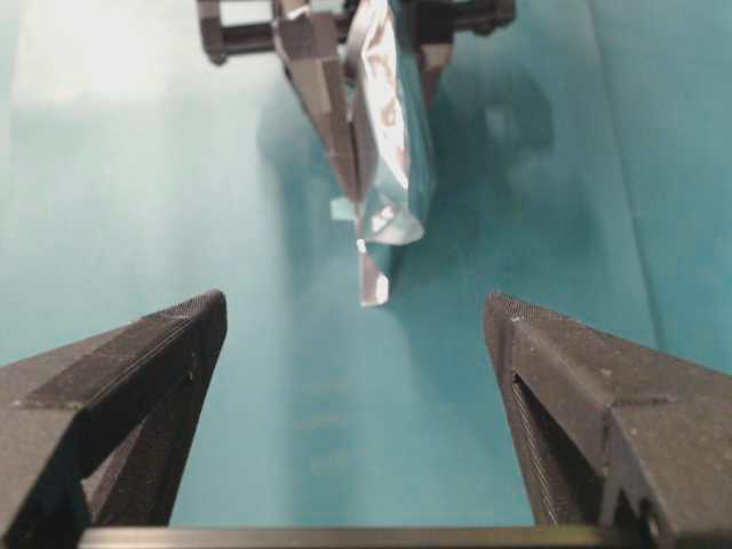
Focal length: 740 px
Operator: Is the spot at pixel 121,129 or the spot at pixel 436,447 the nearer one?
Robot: The spot at pixel 436,447
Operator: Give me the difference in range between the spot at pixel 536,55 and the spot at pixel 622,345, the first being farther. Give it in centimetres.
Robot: 30.1 centimetres
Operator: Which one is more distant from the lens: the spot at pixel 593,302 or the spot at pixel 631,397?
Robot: The spot at pixel 593,302
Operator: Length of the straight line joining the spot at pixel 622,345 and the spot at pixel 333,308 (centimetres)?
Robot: 26.6 centimetres
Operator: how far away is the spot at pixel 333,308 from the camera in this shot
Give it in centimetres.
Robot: 37.3 centimetres
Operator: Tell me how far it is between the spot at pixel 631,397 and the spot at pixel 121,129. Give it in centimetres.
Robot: 36.7 centimetres
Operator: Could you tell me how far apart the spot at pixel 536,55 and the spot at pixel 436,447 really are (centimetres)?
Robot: 22.2 centimetres
